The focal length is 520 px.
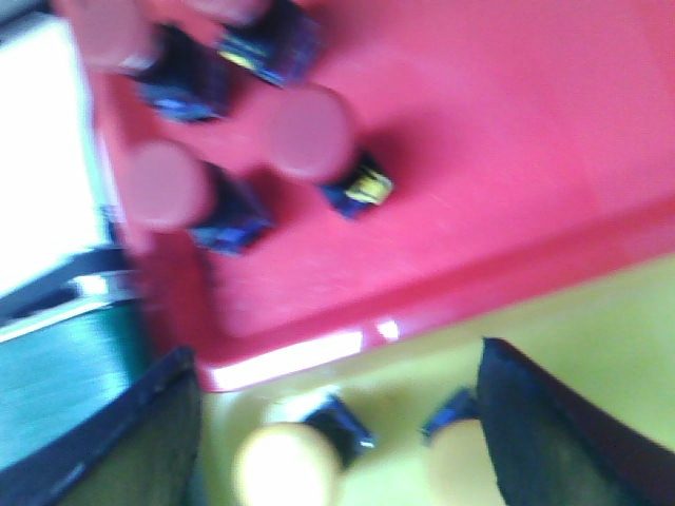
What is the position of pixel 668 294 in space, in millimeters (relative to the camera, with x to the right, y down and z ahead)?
(147, 24, 231)

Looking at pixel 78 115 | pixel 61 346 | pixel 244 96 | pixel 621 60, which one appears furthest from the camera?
pixel 78 115

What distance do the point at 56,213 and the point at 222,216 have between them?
0.447 feet

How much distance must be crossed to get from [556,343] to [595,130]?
0.329ft

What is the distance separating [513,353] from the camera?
0.104 metres

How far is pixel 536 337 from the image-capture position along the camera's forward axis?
24.1 cm

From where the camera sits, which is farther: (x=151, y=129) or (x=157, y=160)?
(x=151, y=129)

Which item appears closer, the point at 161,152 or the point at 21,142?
the point at 161,152

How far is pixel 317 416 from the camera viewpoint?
230 millimetres

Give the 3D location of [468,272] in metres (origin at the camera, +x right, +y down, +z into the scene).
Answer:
(0.062, 0.015, 0.239)

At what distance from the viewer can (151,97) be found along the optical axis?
0.255 metres

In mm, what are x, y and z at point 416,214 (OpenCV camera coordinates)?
(41, -13, 258)

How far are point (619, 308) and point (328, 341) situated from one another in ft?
0.430

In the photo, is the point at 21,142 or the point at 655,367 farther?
the point at 21,142

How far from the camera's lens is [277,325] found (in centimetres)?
26.8

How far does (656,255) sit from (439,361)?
102 mm

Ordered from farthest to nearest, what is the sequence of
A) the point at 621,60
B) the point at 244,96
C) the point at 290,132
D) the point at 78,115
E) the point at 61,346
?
the point at 78,115 > the point at 244,96 > the point at 621,60 > the point at 61,346 > the point at 290,132

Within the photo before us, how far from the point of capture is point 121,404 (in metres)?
0.088

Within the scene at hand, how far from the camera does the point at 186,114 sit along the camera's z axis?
0.272 metres

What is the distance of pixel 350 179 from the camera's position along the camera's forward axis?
0.729 feet

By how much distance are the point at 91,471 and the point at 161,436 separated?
0.078ft

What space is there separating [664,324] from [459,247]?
0.307ft

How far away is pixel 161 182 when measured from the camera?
206 mm
